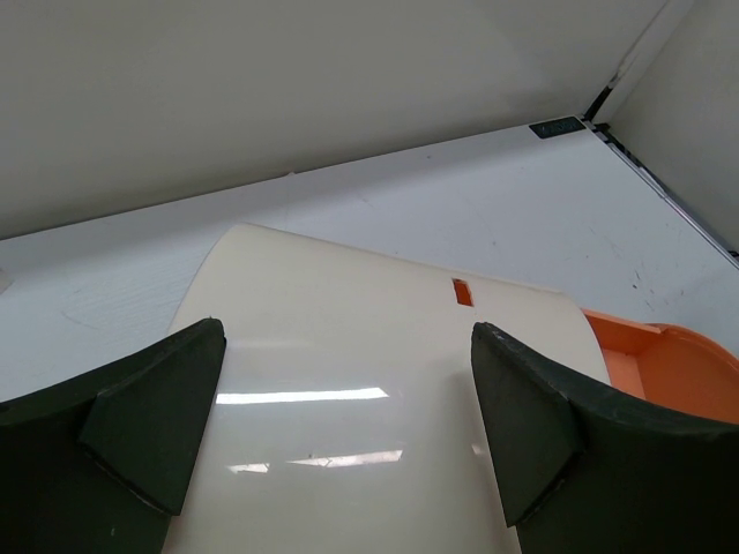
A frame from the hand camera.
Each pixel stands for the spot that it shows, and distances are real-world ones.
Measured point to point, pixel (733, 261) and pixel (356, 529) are 73cm apart.
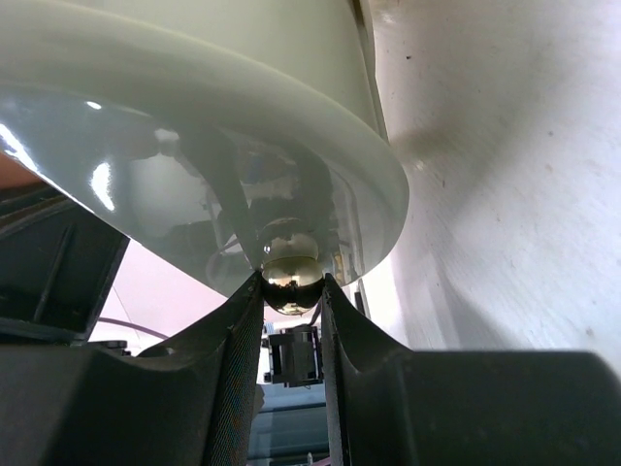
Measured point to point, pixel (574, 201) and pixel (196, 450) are 8cm apart.
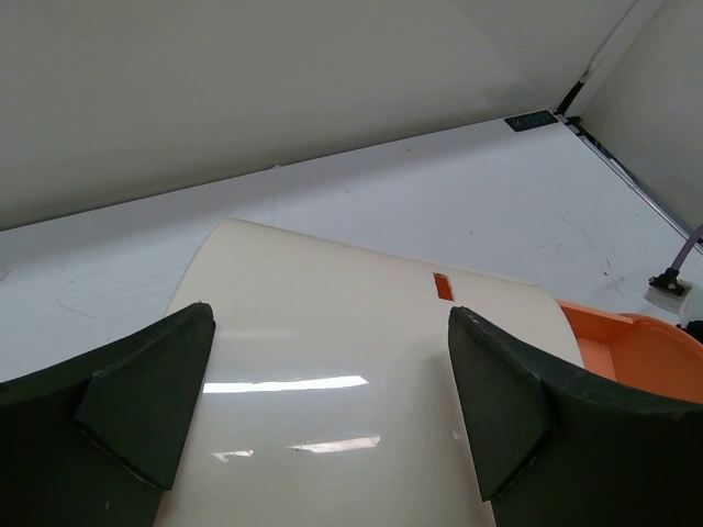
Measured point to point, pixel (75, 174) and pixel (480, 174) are 51cm apart.
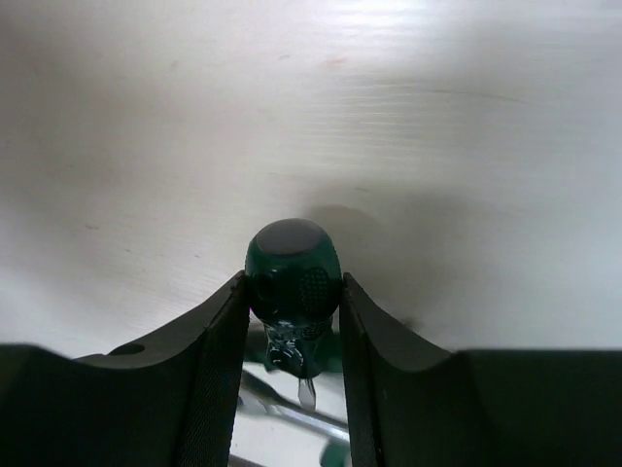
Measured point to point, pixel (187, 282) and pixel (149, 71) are 11cm apart.
